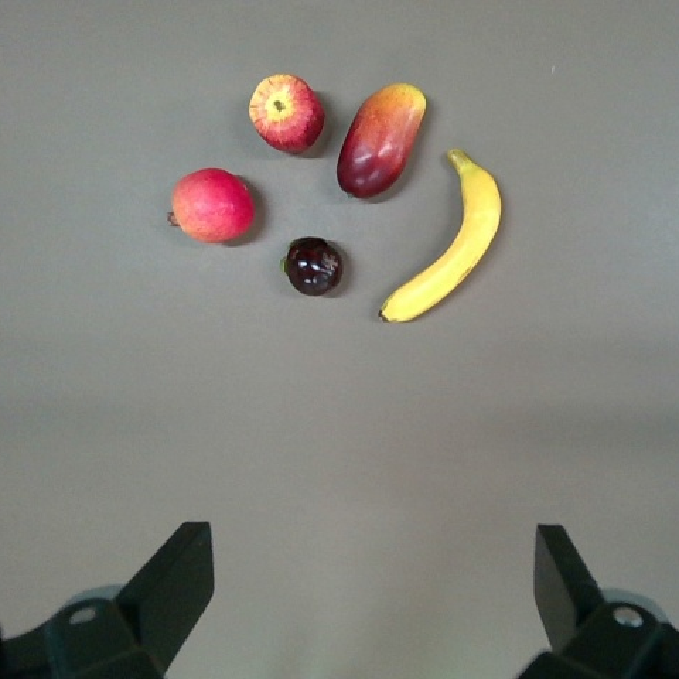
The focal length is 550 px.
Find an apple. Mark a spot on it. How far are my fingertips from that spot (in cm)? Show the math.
Where the fingertips would meet: at (373, 552), depth ≈ 16.4 cm
Apple: at (286, 113), depth ≈ 52.4 cm
Ahead = object depth − fingertip depth = 52.4 − 16.4 = 36.0 cm
Right of the fingertips ≈ -10.6 cm
Down from the fingertips ≈ -28.5 cm
Distance = √(ahead² + right² + down²) = √(36.0² + (-10.6)² + (-28.5)²) = 47.1 cm
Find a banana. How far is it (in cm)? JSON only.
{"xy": [471, 242], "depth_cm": 55.1}
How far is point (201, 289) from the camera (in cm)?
61.5
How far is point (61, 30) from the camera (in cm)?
58.5
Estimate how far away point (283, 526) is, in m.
0.648
